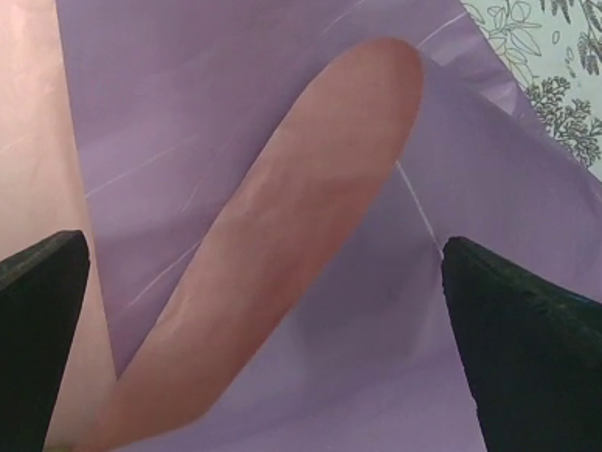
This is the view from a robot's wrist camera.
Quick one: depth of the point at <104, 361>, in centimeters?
The camera is 24.0cm from the point at <104, 361>.

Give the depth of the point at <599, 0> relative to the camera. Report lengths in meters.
It's roughly 0.269m from the lens.

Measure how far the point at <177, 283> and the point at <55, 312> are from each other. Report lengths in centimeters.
It's about 10.6cm.

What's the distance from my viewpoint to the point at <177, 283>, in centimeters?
That's 23.3cm.

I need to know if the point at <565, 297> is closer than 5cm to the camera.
no

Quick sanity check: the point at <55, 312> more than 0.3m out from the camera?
no

